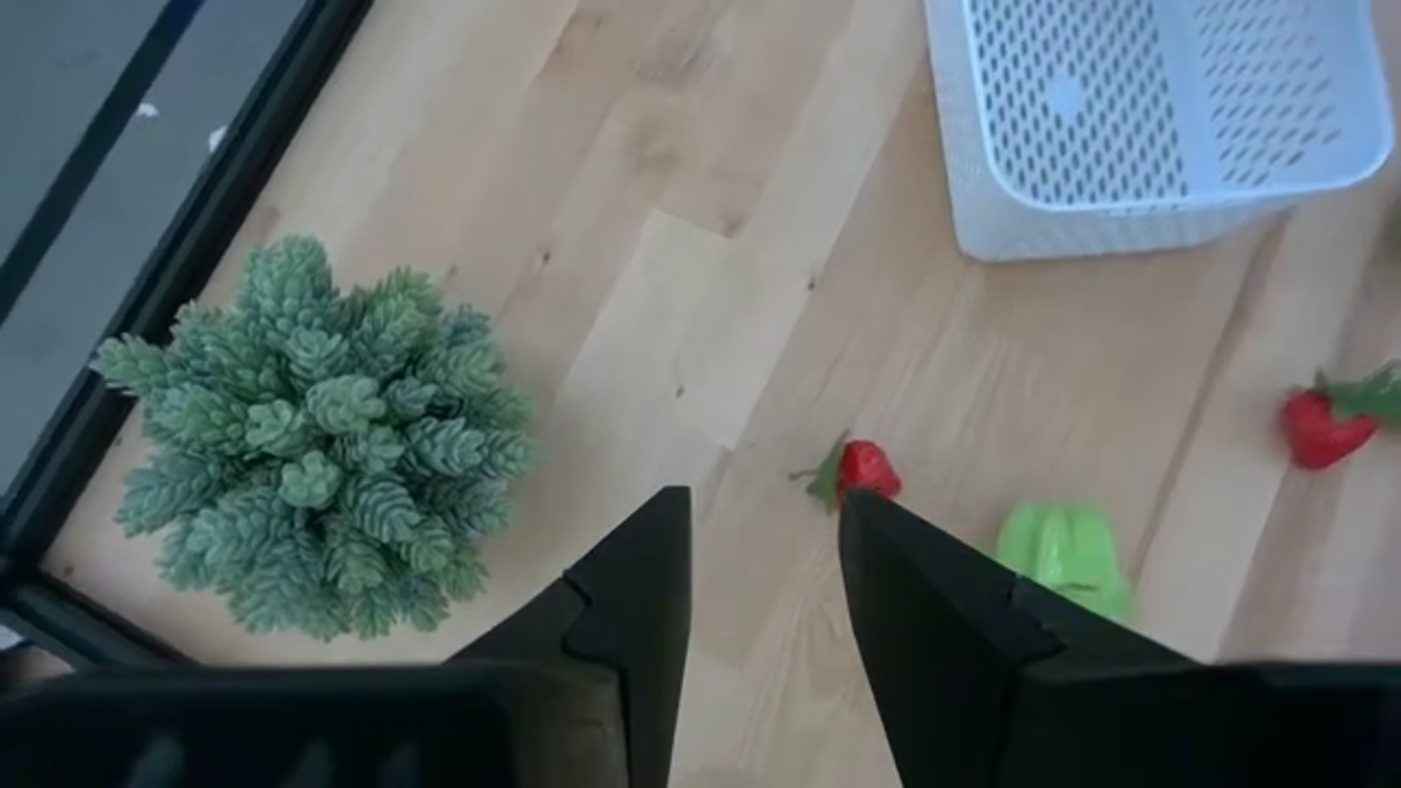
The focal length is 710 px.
Pushing the spiky plant leftward: does that bring it nearer the image centre?

no

Sweeping across the picture rightward, which of the spiky plant or the strawberry at (867,465) gets touched last?

the strawberry

